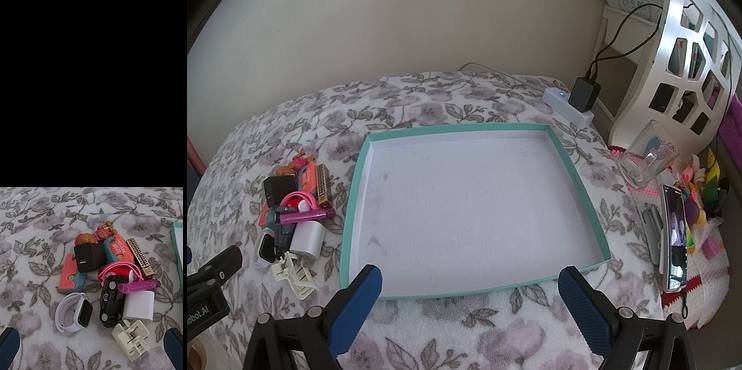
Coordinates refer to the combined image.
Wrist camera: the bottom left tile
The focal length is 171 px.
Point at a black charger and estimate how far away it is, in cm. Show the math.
Position in the image: (88, 257)
Endpoints: (87, 243), (93, 271)
Span in pixels = sqrt((93 - 87)**2 + (271 - 243)**2) = 29 px
True span ~ 4.3 cm
Depth = focal length * true span / span in pixels = 171 * 4.3 / 29 = 25.4 cm
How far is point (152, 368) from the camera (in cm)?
20.4
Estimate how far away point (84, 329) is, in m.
0.251
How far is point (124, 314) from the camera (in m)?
0.229
